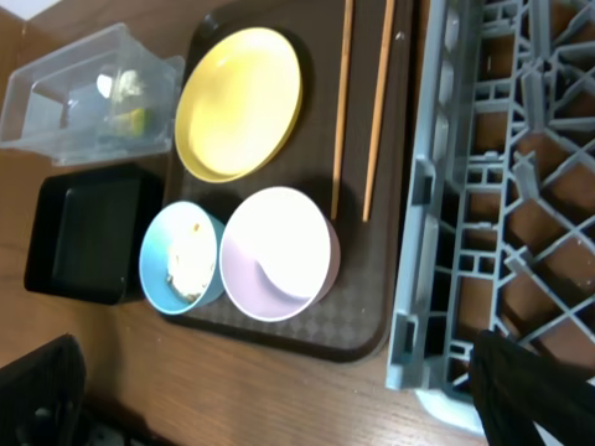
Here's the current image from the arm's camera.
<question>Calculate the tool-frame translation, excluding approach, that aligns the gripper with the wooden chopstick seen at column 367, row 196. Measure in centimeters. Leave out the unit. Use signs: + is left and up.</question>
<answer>(-8.6, -5.8)</answer>
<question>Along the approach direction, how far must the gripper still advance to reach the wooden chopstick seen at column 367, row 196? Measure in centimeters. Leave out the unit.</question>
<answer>26.5</answer>
